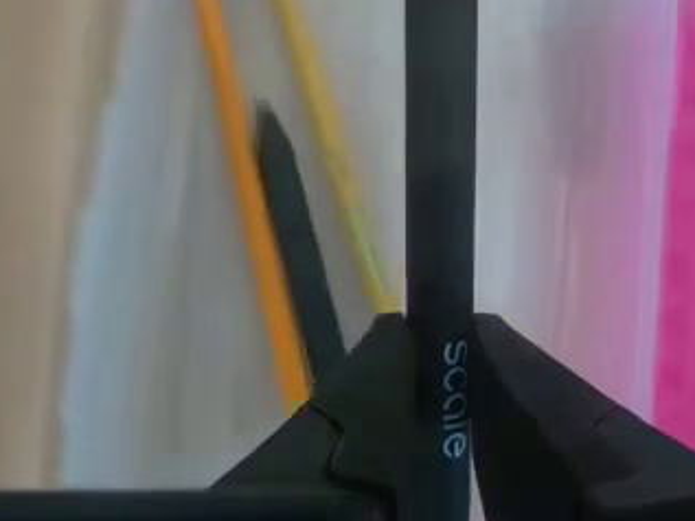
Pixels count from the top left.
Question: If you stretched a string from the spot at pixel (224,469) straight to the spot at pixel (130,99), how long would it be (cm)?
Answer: 10.2 cm

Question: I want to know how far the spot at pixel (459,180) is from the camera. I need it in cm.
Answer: 8.8 cm

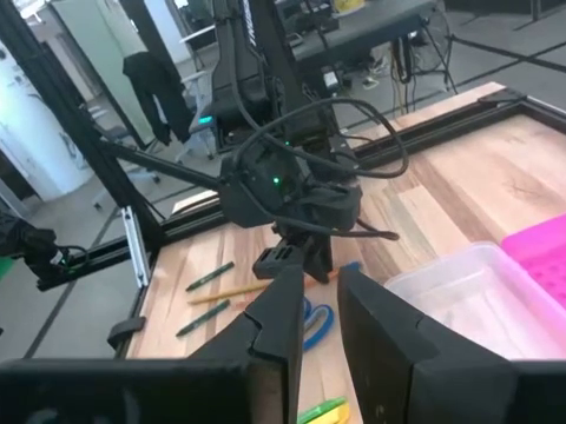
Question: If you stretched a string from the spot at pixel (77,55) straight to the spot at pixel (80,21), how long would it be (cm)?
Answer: 29.5 cm

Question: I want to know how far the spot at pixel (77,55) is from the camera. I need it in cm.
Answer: 347.6 cm

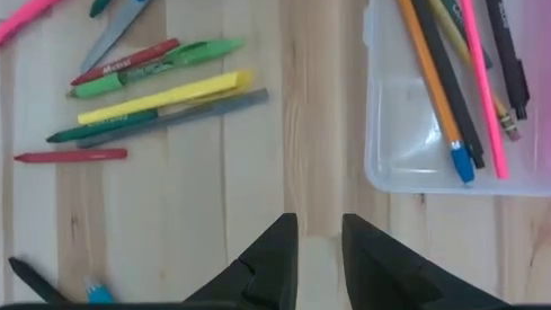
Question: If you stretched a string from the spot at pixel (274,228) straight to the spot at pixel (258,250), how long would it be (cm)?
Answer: 1.5 cm

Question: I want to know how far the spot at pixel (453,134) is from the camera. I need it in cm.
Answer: 25.4 cm

